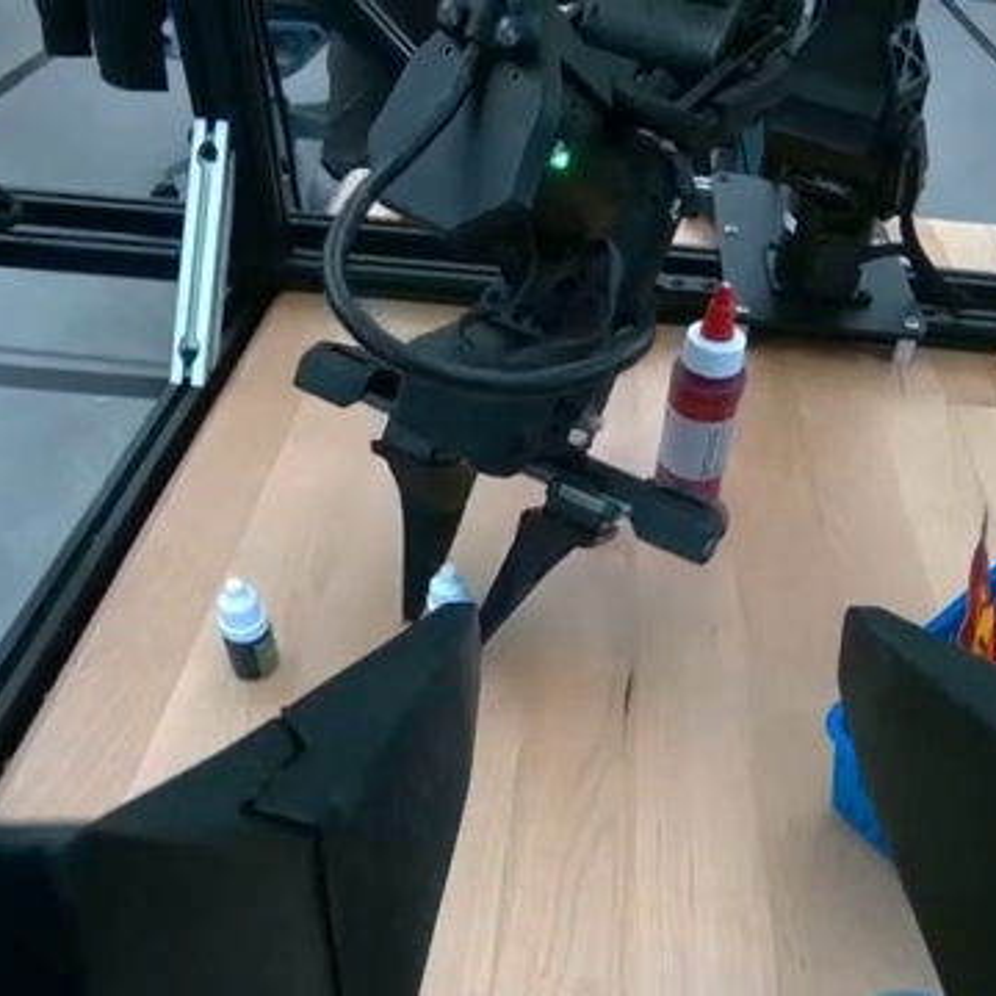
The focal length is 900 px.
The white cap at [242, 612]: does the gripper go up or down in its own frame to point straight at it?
Move the gripper down.
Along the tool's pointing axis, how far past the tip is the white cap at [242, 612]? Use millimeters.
Roughly 213 millimeters ahead of the tips.
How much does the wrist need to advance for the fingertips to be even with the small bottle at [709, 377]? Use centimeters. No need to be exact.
Still 30 centimeters.
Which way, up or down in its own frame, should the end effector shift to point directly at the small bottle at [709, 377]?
It's down in the gripper's frame.
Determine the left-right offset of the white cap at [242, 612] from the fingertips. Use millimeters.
145 millimeters to the left, approximately.
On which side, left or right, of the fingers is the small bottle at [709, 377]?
Going by the photo, right.
